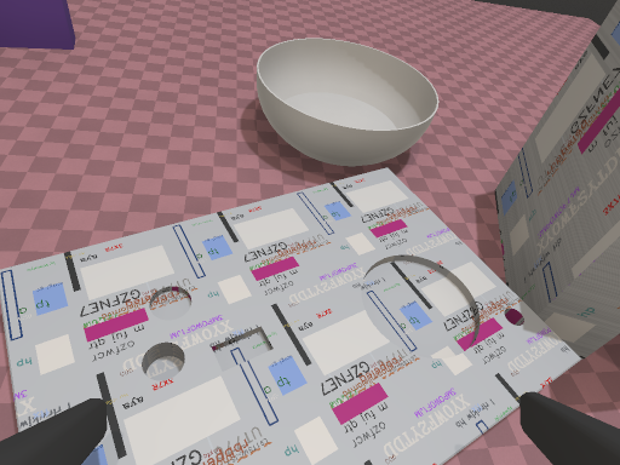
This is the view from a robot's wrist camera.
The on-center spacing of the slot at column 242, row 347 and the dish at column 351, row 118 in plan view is 0.19 m.
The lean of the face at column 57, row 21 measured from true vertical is 0°.
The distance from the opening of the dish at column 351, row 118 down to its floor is 0.03 m.
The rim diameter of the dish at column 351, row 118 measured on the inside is 0.12 m.
